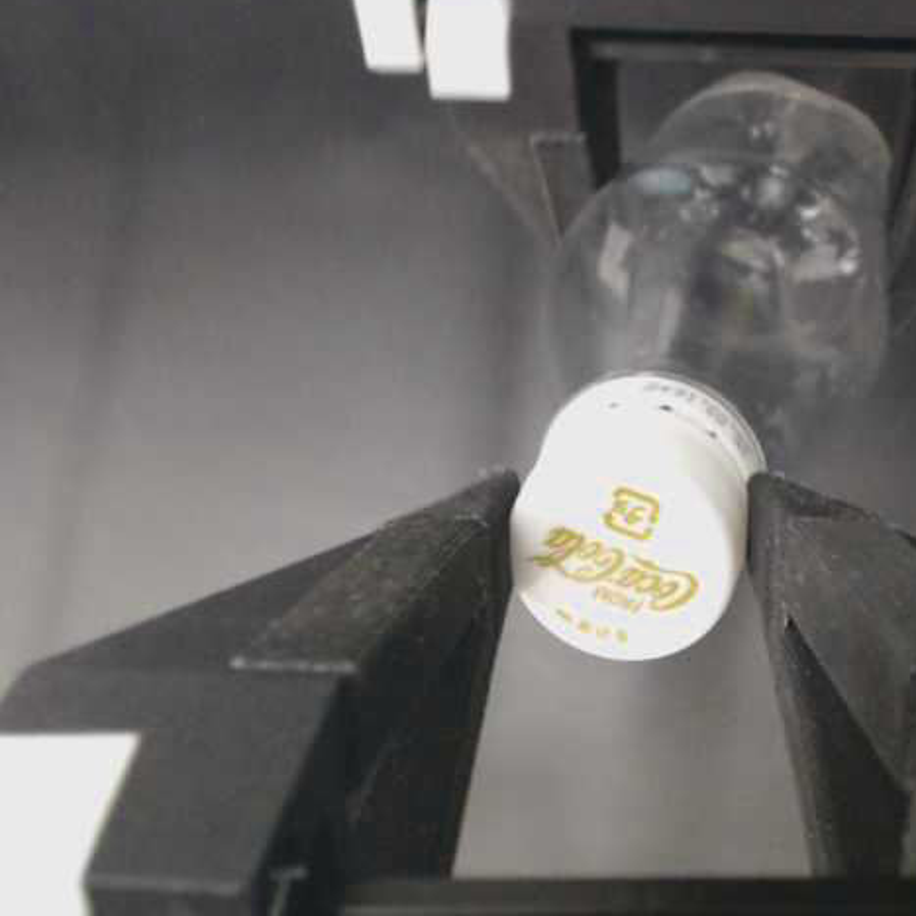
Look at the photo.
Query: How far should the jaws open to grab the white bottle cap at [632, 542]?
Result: About 27 millimeters.
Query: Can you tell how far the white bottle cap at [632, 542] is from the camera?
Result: About 151 millimeters.
